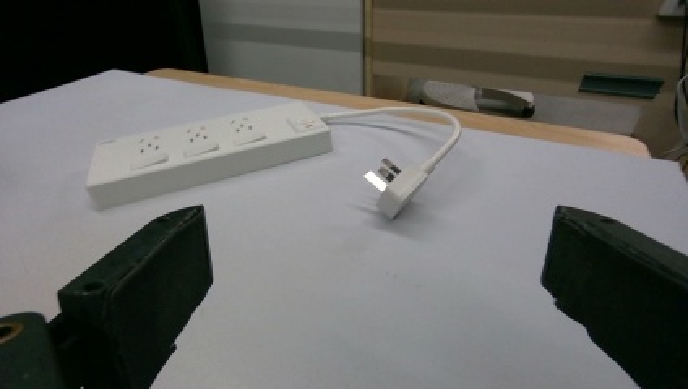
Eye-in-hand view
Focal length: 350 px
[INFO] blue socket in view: N
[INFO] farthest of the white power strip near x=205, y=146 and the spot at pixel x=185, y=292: The white power strip near x=205, y=146
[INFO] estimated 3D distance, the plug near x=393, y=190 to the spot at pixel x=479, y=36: 128.4 centimetres
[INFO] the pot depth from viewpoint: Not in this picture
